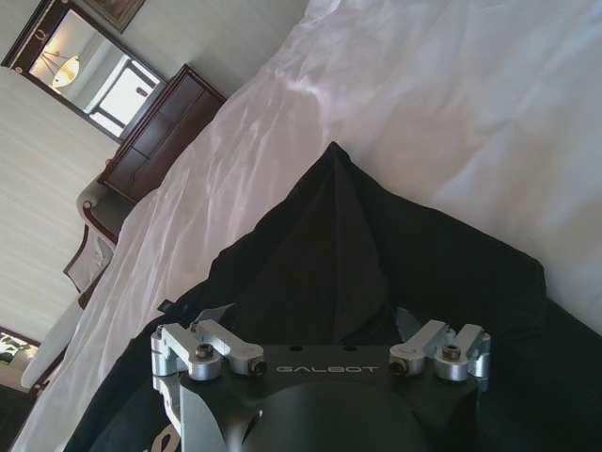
Say which is nearer to the lens: the T-shirt at column 376, row 254 or the spot at column 231, row 81. Answer: The T-shirt at column 376, row 254
The spot at column 223, row 225 or the spot at column 103, row 218: which one is nearer the camera? Answer: The spot at column 223, row 225
What's the distance from my viewpoint to the spot at column 242, row 84? Don't use digits. Answer: Three hundred seventeen centimetres
depth from camera for the spot at column 537, row 136
Don't use digits. Answer: Twenty-two centimetres
